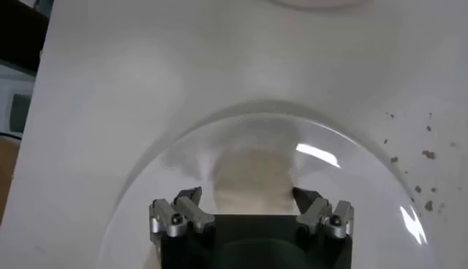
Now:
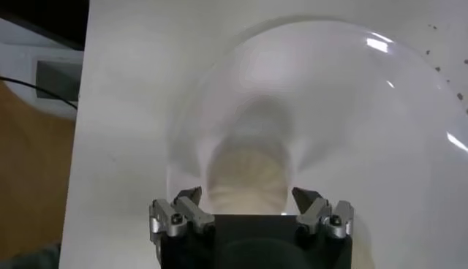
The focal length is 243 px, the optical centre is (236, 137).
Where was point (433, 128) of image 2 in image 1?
[390, 225]
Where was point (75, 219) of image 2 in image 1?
out of view
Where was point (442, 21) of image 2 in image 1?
[399, 110]
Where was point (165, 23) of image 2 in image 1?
[113, 102]
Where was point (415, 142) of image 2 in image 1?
[372, 240]
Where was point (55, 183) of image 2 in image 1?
hidden
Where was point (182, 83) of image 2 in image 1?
[125, 168]
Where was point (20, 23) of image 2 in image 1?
out of view
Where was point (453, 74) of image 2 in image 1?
[410, 165]
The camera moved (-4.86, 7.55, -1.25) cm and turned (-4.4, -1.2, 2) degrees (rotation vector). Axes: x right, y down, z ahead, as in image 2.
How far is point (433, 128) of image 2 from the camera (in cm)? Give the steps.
Match in image 1: (390, 225)
Lens distortion: small
Without the rotation = (390, 225) rotated by (4.4, 1.2, -2) degrees = (396, 200)
Parallax in y = 200 - 128 = 72 px
Pixels from centre = 200 - 137 = 63 px
Depth = (focal length × move down - pixels from centre × move ahead) / parallax = (243 × 7.55 - 63 × (-1.25)) / 72 = (1834.65 - (-78.75)) / 72 = 1913.4 / 72 = 26.6 cm
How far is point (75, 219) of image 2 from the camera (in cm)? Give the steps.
Match in image 1: out of view, so can't triangulate
Depth by eye ≈ 25.2 cm
